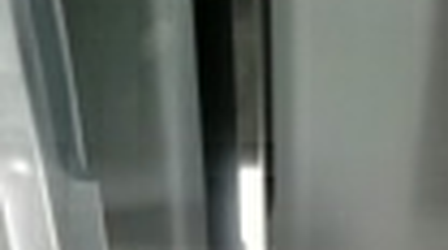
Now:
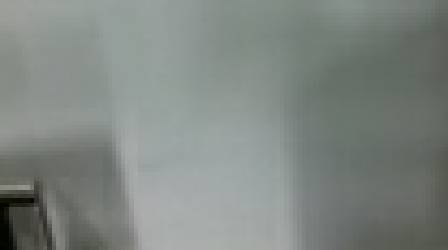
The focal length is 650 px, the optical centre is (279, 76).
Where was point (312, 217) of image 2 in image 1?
out of view
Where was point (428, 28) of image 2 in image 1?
out of view
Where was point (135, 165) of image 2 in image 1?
out of view
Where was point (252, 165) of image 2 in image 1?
out of view
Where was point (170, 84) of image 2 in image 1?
out of view
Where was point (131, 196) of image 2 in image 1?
out of view
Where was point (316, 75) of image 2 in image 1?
out of view
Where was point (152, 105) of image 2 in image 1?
out of view
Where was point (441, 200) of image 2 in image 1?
out of view
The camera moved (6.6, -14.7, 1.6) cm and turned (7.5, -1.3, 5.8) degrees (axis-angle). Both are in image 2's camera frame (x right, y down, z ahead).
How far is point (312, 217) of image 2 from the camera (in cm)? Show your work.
In image 1: out of view, so can't triangulate
Depth by eye ≈ 28.6 cm
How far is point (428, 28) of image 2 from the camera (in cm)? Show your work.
In image 1: out of view, so can't triangulate
Depth by eye ≈ 26.1 cm
